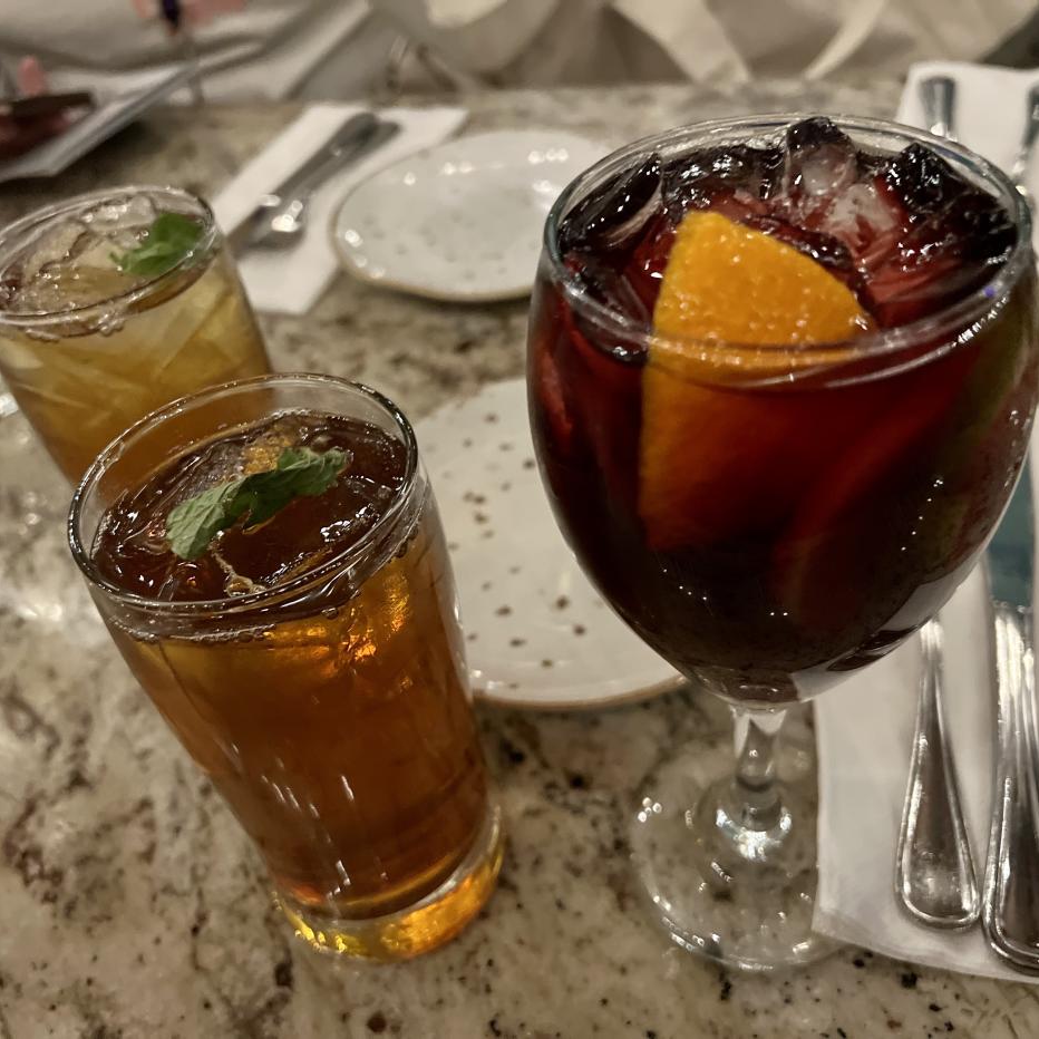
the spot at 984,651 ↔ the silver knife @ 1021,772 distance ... 4.6 centimeters
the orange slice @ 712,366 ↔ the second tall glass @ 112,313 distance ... 20.9 centimeters
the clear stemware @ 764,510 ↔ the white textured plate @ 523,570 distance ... 18.0 centimeters
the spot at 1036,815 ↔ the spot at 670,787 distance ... 9.6 centimeters
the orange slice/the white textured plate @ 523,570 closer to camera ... the orange slice
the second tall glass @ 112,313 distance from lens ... 41.1 centimeters
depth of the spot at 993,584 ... 41.4 centimeters
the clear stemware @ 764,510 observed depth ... 27.9 centimeters
